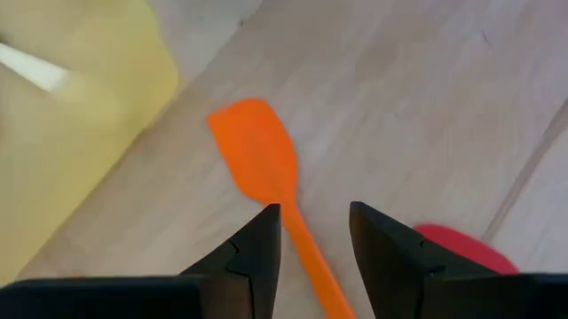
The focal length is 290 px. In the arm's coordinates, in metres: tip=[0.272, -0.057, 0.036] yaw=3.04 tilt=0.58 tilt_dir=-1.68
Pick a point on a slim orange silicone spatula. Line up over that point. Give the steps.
Slim orange silicone spatula: pixel (265, 181)
Spot straight below the gripper: (305, 217)
Gap right in the image ≈ -0.021 m
Gap up in the image ≈ 0.019 m
Image right, in the arm's axes = (cos(yaw), sin(yaw)) = (cos(3.04), sin(3.04)) = (-0.995, 0.101)
Image up, in the arm's axes = (-sin(yaw), cos(yaw)) = (-0.101, -0.995)
Move = gap right * image right + gap up * image up = -0.021 * (-0.995, 0.101) + 0.019 * (-0.101, -0.995) = (0.019, -0.021) m
Target = tip + move = (0.272, -0.057) + (0.019, -0.021) = (0.291, -0.078) m
Length of the move = sqrt(0.019^2 + (-0.021)^2) = 0.028 m
Lined up before moving (within 0.02 m)? 0.028 >= 0.02, so no
